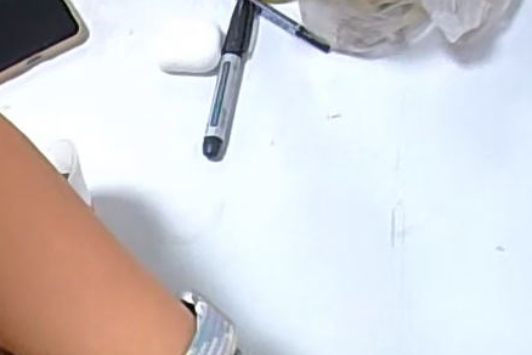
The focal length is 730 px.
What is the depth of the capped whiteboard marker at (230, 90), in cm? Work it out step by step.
Edges: (248, 2), (209, 160)
True size across the line of sight ≈ 12.6 cm
Size in pixels = √((248 − 209)² + (160 − 2)²) = 163 px
Depth = focal length × true size ÷ size in pixels = 730 × 12.6 ÷ 163 = 56.4 cm
